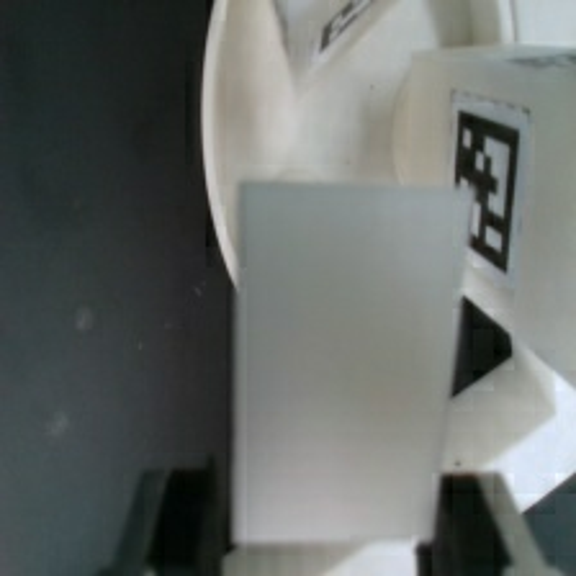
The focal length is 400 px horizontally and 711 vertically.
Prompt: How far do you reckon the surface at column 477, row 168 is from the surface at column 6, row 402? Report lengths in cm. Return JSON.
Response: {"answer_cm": 18.4}

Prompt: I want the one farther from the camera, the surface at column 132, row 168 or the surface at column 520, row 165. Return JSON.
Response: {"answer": "surface at column 132, row 168"}

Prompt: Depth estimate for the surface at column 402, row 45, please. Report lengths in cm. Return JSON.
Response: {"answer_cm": 15.4}

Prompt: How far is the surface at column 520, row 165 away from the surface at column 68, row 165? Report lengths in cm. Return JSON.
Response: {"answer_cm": 14.9}

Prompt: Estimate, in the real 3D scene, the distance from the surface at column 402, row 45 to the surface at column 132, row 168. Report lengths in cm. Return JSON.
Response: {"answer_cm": 10.6}

